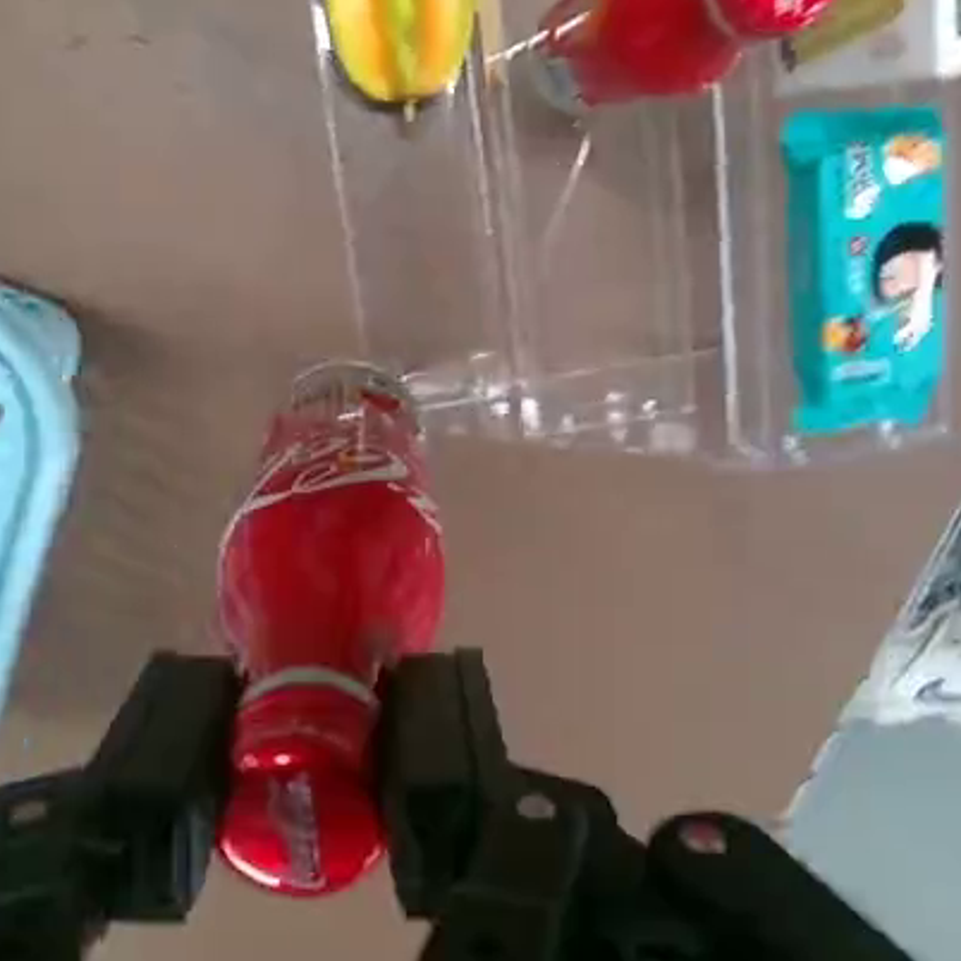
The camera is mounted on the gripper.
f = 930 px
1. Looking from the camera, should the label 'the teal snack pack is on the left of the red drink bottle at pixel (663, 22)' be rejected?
Yes
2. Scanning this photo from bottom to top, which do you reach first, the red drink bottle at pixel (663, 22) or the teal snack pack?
The teal snack pack
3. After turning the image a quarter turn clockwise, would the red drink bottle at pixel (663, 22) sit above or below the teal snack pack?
Above
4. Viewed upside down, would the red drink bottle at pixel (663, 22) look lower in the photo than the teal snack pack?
Yes
